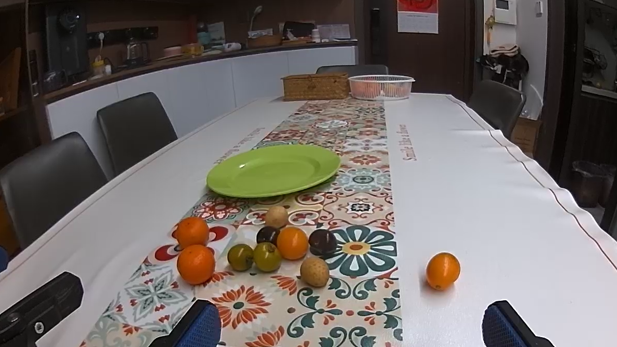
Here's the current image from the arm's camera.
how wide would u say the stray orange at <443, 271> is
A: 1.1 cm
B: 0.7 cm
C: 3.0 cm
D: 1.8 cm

C

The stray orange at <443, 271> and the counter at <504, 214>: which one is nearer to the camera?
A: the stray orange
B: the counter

A

